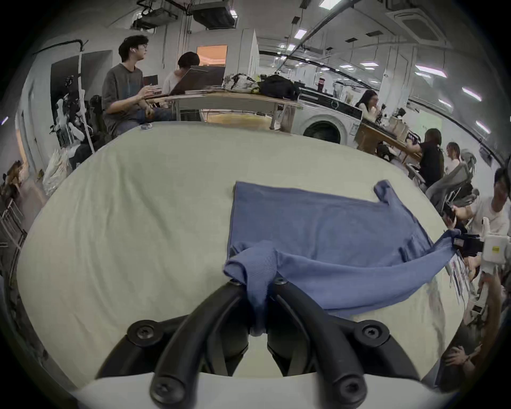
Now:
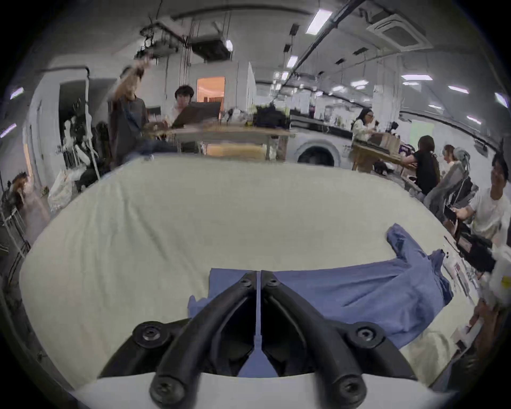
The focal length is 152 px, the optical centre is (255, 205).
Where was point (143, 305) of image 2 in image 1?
[146, 292]
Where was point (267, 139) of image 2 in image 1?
[273, 108]
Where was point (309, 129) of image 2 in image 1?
[317, 103]
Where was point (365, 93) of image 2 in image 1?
[374, 74]
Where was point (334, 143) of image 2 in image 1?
[342, 120]
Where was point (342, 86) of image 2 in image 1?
[351, 65]
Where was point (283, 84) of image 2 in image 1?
[288, 56]
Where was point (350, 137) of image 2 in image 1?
[359, 116]
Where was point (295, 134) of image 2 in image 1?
[302, 106]
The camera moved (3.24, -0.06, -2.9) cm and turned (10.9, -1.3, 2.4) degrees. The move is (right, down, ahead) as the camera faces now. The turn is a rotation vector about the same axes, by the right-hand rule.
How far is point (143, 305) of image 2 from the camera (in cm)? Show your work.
Same point in image 1: (146, 292)
Lens distortion: too large to triangulate
Depth: about 16.5 cm
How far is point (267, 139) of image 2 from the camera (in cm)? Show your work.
Same point in image 1: (273, 108)
Lens distortion: too large to triangulate
Depth: about 109.7 cm
